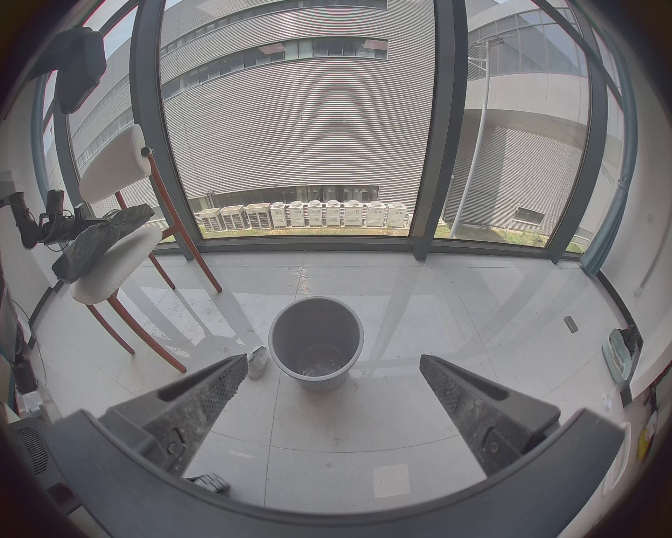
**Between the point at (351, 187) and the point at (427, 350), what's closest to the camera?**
point at (427, 350)

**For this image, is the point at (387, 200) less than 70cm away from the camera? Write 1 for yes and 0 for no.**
1

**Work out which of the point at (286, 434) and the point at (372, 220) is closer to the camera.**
point at (286, 434)

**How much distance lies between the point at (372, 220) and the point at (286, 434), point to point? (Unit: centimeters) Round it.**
49

